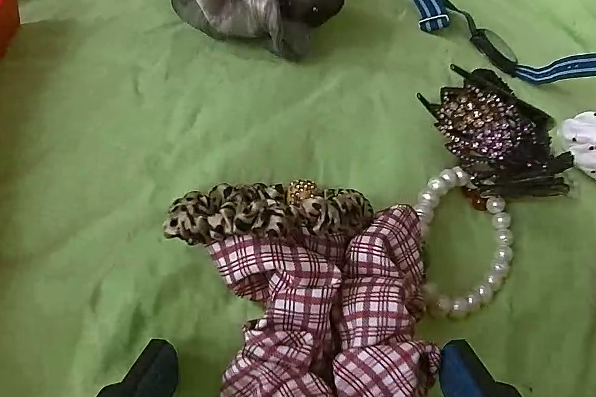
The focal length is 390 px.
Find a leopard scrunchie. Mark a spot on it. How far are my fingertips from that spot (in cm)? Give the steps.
Where the fingertips would meet: at (308, 340), depth: about 13.1 cm
Leopard scrunchie: at (249, 207), depth: about 10.6 cm
Forward = object depth - fingertip depth = 10.6 - 13.1 = -2.5 cm
Right of the fingertips: about -1.6 cm
Down from the fingertips: about -4.3 cm
Straight-line distance = sqrt(forward^2 + right^2 + down^2) = sqrt((-2.5)^2 + (-1.6)^2 + (-4.3)^2) = 5.2 cm
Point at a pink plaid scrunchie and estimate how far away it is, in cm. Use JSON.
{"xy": [324, 334], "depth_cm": 10.5}
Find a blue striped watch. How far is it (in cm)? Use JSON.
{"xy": [495, 53], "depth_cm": 24.9}
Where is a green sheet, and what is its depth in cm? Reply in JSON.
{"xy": [89, 143], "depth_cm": 13.6}
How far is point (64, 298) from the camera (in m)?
0.110
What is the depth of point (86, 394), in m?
0.100
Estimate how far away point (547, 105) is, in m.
0.252
